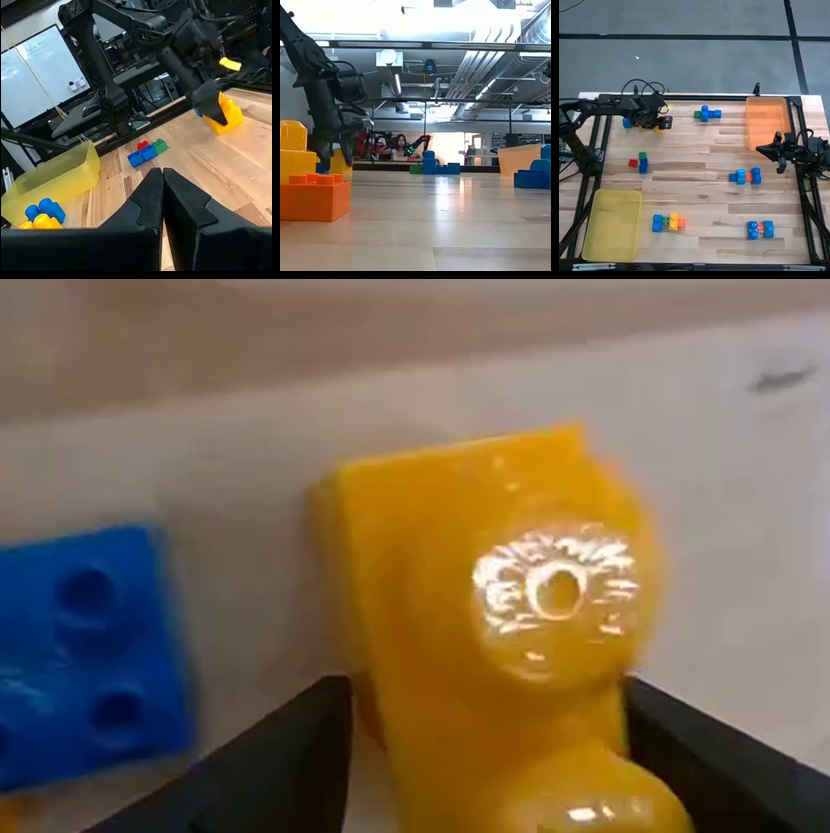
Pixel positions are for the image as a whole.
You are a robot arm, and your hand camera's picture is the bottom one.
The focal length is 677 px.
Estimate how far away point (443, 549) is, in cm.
7.4
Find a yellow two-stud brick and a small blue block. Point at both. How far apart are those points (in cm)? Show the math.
Yellow two-stud brick: pixel (481, 671), depth ≈ 7.3 cm
Small blue block: pixel (35, 663), depth ≈ 8.5 cm
Offset across the image ≈ 5.6 cm
Depth offset = 8.5 - 7.3 = 1.2 cm
Total distance = sqrt(offset across the image^2 + depth offset^2) = sqrt(5.6^2 + 1.2^2) = 5.7 cm
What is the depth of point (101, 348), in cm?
10.1
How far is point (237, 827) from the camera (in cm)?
6.0
